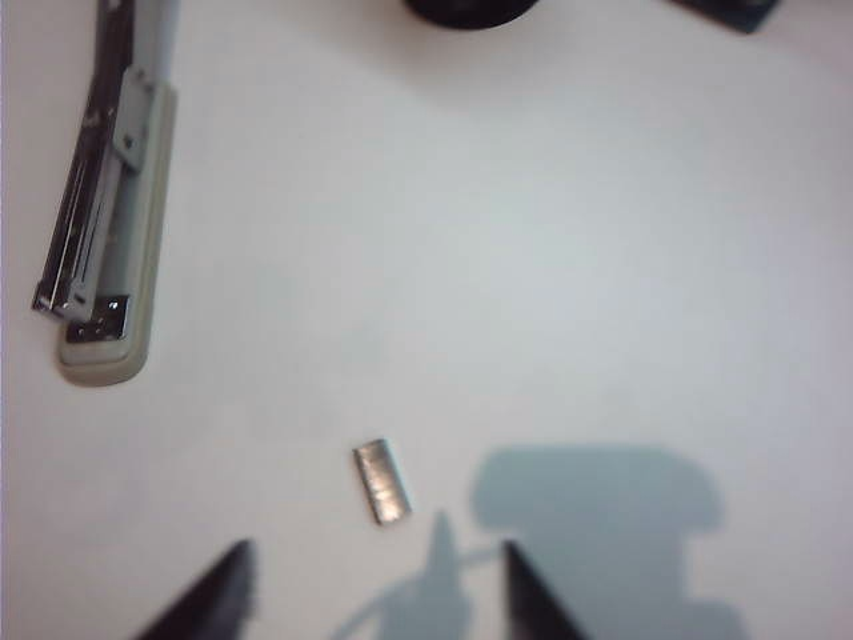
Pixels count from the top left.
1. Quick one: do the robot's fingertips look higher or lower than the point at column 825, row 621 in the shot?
higher
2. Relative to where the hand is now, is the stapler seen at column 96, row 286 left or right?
left
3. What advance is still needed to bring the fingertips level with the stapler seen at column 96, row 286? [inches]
6.4 inches
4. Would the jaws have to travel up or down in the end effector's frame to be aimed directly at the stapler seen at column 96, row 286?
down
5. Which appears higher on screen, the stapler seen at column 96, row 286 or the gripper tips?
the stapler seen at column 96, row 286
